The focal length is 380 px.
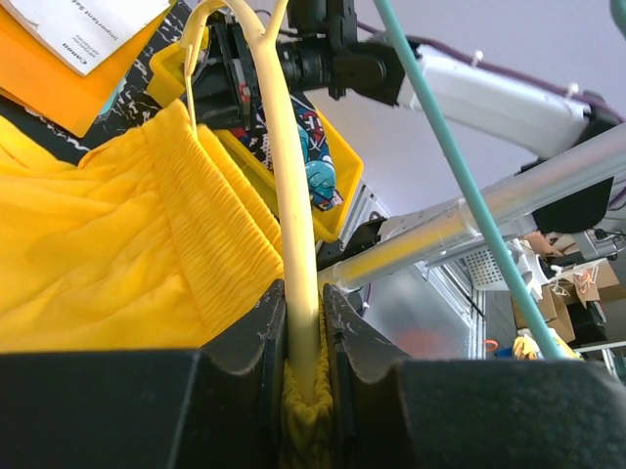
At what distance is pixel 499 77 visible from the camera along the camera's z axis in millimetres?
377

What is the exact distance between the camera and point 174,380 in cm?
3.3

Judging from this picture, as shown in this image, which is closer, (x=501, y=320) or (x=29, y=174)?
(x=29, y=174)

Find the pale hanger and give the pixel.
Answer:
(293, 196)

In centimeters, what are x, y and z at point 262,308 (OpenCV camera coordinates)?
(-1.5, 2.0, 10.9)

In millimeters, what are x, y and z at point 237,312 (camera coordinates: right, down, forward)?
(-33, 32, 163)

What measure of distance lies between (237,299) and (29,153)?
33.8cm

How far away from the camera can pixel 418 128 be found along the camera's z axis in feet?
2.48

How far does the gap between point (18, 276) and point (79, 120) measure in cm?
23.2

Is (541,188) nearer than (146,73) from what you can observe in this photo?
Yes

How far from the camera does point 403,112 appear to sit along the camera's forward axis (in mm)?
743

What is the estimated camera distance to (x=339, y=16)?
387 millimetres

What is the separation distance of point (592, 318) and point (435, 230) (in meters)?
4.08

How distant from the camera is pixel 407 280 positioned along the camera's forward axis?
846 millimetres

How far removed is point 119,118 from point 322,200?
0.996 ft

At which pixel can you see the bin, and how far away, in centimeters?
(344, 190), 72.9 centimeters

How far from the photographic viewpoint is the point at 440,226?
0.732 feet

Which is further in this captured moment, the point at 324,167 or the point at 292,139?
the point at 324,167

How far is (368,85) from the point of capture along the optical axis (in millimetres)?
401
